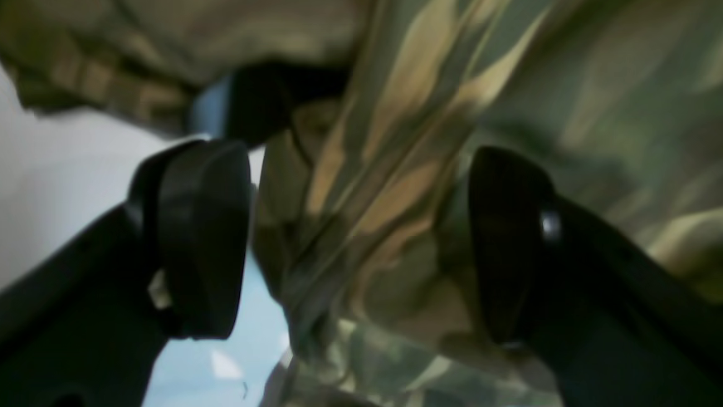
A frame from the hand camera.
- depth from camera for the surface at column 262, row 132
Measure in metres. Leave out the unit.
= 0.139
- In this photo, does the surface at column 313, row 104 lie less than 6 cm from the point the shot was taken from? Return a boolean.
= false
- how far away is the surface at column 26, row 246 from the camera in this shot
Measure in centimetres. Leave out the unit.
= 16.2
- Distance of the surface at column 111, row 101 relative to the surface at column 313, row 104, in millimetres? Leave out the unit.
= 72
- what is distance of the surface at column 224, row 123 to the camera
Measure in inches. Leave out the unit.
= 5.4
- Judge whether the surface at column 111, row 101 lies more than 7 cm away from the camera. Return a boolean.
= true
